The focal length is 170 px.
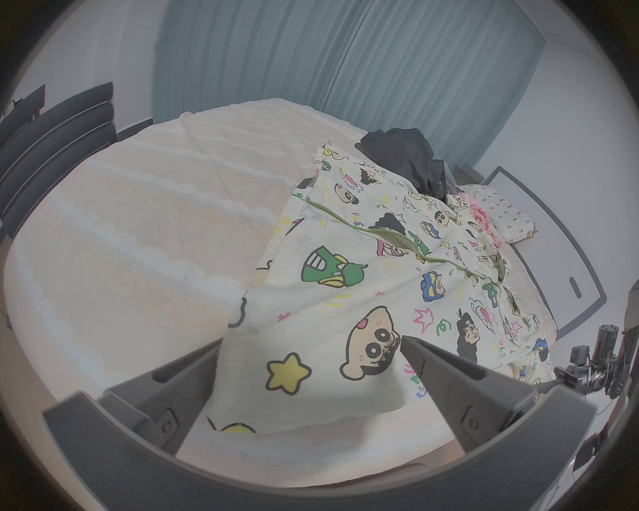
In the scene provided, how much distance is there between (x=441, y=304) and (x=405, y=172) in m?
0.37

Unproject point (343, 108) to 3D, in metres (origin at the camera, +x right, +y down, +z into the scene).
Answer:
(0.203, -1.198, 1.140)

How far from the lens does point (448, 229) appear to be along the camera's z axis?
309mm

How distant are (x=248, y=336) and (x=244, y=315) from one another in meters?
0.01

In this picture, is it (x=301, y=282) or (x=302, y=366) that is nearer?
(x=302, y=366)

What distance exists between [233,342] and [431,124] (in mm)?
1954

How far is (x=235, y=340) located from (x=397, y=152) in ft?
1.72

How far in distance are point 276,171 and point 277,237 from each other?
4.86 inches

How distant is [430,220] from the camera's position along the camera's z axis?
0.31 meters

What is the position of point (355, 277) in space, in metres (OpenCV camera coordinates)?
(0.029, 0.017, 0.132)

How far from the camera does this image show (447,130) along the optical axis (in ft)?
3.81

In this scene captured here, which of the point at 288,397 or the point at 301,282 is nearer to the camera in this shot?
the point at 288,397

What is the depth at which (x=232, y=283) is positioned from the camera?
0.10 metres

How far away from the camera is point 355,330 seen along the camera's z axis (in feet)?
0.35

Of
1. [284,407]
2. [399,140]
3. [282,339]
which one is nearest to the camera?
[284,407]

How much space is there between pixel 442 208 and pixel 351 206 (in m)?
0.31

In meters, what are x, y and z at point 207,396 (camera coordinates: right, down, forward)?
(-0.050, 0.064, 0.055)

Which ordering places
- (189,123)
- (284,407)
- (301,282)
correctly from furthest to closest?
(189,123) > (301,282) > (284,407)

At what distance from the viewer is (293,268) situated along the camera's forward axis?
0.12 metres

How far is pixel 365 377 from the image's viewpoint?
0.09 metres

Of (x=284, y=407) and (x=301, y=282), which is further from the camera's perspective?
(x=301, y=282)

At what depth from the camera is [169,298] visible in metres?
0.08

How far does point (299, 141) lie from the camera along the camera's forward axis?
325 mm
